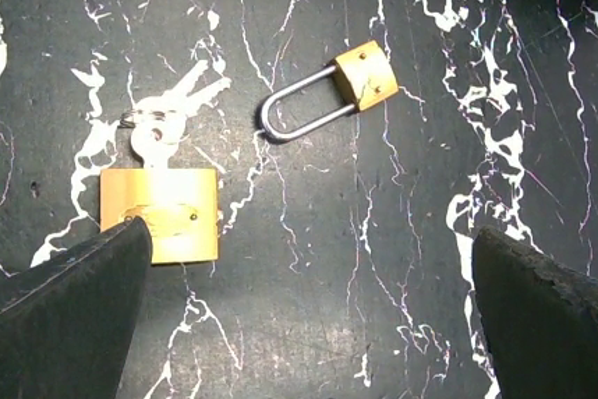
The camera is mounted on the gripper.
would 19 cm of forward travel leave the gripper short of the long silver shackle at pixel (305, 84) No
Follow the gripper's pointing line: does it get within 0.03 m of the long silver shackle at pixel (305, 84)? No
